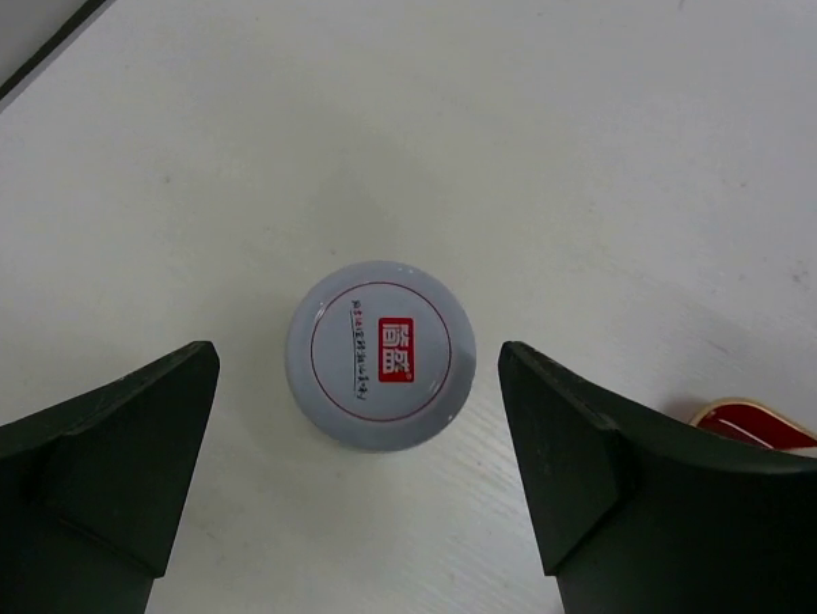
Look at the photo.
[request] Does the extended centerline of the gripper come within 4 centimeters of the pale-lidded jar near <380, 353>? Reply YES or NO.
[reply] YES
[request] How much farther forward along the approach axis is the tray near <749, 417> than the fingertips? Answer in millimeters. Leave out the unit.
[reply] 31
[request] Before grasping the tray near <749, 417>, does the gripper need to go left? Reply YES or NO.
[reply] NO
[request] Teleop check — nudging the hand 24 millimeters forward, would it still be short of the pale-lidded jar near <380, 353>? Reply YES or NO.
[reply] NO
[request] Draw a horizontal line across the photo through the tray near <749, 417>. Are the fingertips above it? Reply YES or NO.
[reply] YES
